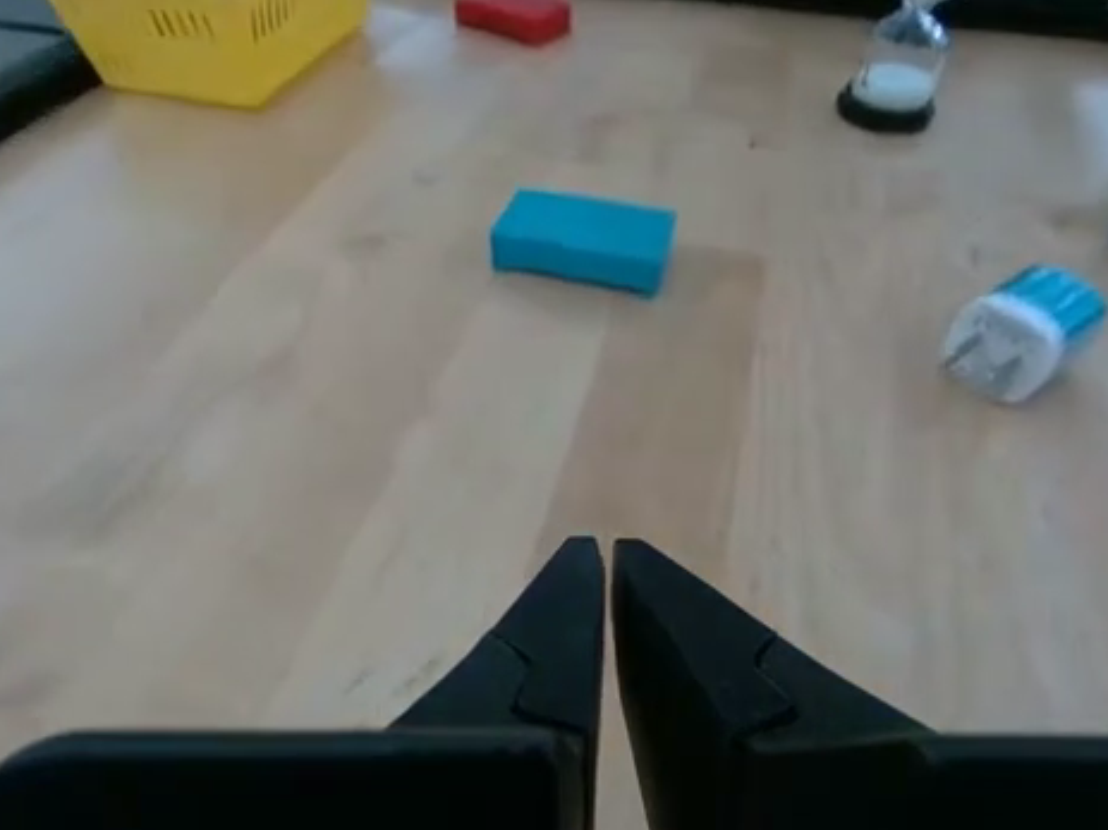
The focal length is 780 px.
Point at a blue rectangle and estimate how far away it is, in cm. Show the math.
Position in the image: (585, 240)
Edge pixels: (495, 224), (667, 253)
Size in the image = √((667 - 495)² + (253 - 224)²) = 174 px
Physical size ≈ 6.2 cm
Depth = focal length · physical size / size in the image = 780 · 6.2 / 174 = 27.8 cm
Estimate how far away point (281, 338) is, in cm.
26.0
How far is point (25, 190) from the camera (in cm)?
32.7
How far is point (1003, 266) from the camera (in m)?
0.290
